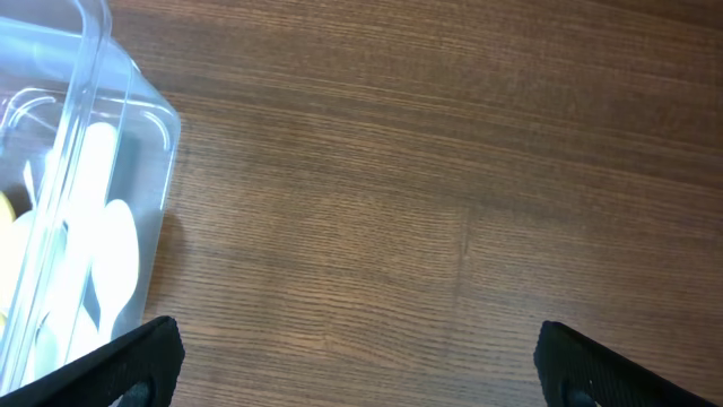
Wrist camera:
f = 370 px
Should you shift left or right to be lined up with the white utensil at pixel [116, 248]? left
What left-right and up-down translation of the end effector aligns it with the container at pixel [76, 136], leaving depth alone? 10.2 centimeters to the left, 3.8 centimeters up
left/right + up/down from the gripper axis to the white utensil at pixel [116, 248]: 13.2 centimeters to the left, 3.4 centimeters down
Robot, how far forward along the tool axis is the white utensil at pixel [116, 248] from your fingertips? 9.7 centimeters
